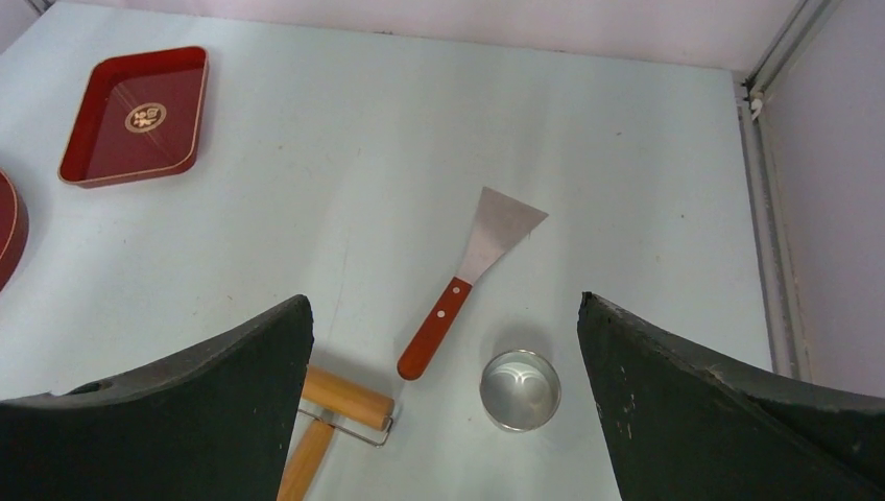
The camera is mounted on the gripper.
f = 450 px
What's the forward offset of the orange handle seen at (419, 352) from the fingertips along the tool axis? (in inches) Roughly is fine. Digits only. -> 4
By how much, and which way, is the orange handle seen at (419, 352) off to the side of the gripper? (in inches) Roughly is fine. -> left 1
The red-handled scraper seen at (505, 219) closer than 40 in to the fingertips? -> yes
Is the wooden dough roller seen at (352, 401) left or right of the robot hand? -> left
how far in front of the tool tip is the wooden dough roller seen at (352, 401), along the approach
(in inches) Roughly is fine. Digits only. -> 3
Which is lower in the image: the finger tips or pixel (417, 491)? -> pixel (417, 491)
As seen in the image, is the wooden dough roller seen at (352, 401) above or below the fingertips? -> below
